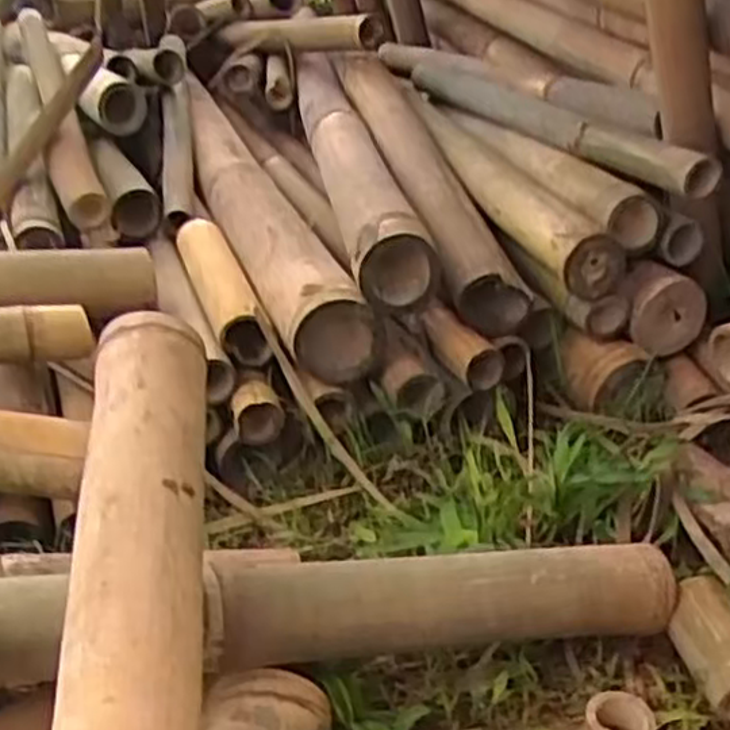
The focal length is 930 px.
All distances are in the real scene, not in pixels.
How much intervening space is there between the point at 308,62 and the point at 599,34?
1.667ft

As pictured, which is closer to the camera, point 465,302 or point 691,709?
point 691,709

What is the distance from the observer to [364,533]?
0.856m

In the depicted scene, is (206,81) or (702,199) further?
(206,81)

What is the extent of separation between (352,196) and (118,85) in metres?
0.452

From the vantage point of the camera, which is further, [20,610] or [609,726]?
[609,726]

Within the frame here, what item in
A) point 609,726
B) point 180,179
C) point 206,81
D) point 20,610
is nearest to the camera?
point 20,610

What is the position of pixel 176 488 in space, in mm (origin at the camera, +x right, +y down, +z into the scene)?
(-111, 73, 547)

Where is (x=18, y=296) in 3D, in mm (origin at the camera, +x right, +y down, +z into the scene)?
(-325, -62, 900)

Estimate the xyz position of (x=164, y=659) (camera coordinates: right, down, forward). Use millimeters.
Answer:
(-102, 149, 461)

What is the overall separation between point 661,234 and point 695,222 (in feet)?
0.119

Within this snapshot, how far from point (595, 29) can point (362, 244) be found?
48.9 cm

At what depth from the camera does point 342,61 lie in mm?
1422

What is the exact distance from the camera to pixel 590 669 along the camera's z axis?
70.4 centimetres

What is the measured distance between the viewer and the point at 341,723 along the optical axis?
0.639 m

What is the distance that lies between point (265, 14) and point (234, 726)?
53.39 inches

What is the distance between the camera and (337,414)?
0.920m

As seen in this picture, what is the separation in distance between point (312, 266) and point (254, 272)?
0.076 meters

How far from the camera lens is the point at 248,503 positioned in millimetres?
878

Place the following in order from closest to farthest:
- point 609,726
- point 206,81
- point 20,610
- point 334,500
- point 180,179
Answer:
point 20,610 → point 609,726 → point 334,500 → point 180,179 → point 206,81

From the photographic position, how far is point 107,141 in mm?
1277

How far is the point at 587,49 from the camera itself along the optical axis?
1199 millimetres

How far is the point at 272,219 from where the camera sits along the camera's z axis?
3.465 feet
